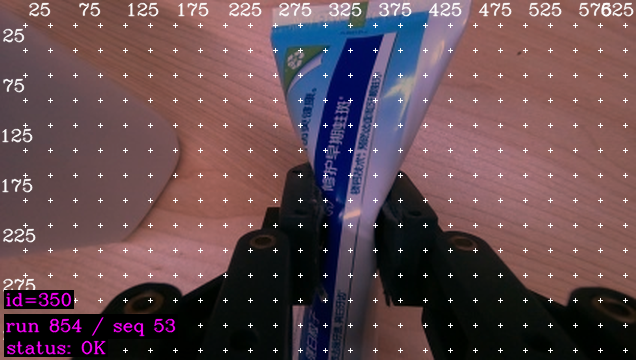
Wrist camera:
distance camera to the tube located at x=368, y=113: 7 centimeters
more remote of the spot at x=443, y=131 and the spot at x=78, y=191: the spot at x=443, y=131
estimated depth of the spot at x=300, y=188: 9 centimeters
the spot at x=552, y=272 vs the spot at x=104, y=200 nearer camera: the spot at x=104, y=200
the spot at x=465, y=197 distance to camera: 15 centimeters
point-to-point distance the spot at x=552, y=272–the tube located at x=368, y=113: 13 centimeters
